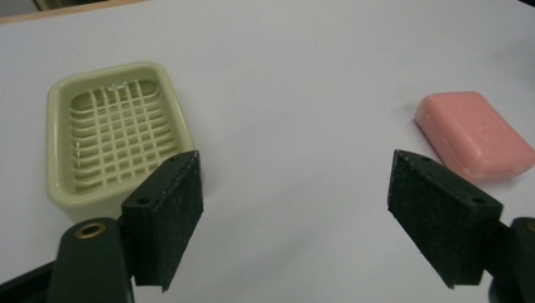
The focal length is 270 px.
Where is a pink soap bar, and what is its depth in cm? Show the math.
Pixel: (483, 150)
Opposite edges: (430, 95), (508, 177)
Size in the image = sqrt((508 - 430)^2 + (177 - 95)^2) = 113 px
Actual size ≈ 8.2 cm
Distance from the camera = focal length * actual size / size in the image = 270 * 8.2 / 113 = 19.6 cm
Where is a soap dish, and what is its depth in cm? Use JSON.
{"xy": [117, 128], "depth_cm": 20.8}
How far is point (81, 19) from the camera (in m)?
0.318
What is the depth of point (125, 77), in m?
0.223
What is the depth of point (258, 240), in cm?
17.2
